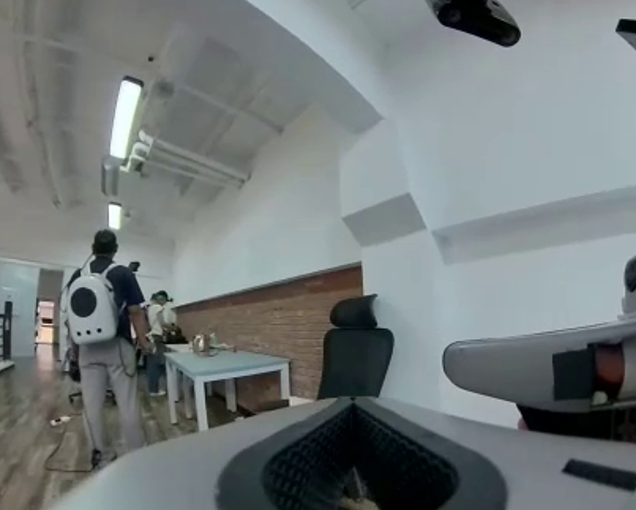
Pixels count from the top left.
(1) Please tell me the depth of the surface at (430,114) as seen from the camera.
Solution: Approximately 1.23 m
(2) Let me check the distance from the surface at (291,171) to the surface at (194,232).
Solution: Approximately 3.06 m
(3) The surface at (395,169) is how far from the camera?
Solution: Approximately 1.13 m
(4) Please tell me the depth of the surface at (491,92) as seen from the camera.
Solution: Approximately 0.96 m
